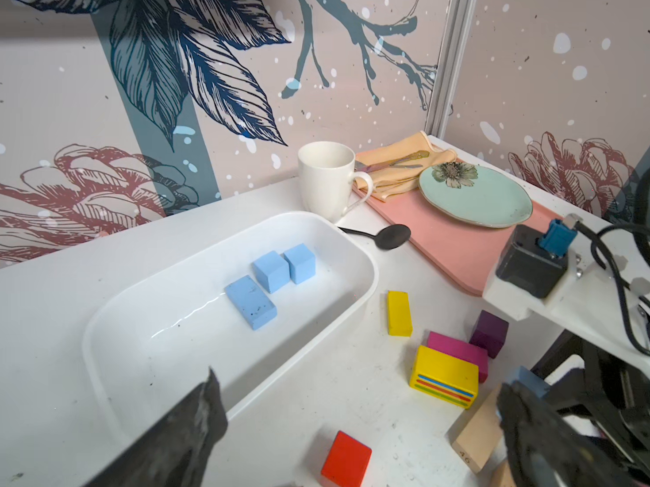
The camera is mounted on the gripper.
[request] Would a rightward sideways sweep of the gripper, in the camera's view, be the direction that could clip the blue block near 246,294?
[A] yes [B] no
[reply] [B] no
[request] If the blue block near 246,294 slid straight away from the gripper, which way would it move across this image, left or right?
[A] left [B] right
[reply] [A] left
